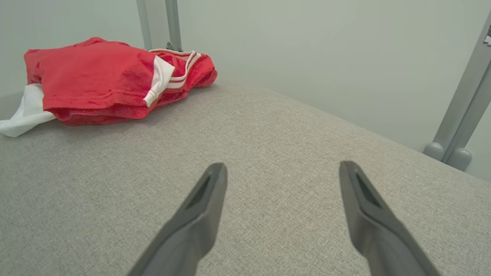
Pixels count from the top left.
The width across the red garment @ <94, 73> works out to 10.0 cm.
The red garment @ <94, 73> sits 33.2 cm from the camera.
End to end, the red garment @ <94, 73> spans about 22.6 cm.
